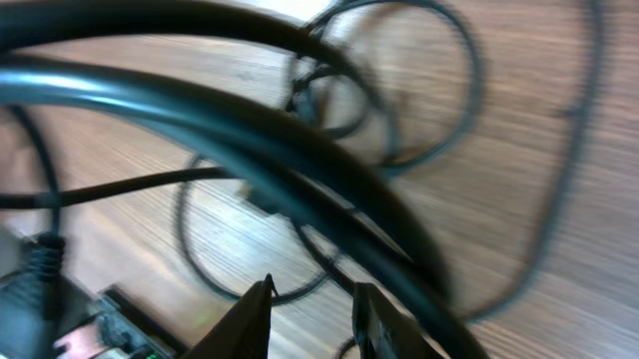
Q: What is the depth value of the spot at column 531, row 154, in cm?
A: 17.4
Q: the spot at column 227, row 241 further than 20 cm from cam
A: yes
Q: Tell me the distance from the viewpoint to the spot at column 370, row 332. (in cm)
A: 8.1
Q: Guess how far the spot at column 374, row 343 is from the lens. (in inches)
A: 3.1
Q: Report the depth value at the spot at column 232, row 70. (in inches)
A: 10.5
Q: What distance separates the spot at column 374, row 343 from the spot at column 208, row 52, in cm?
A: 26.8
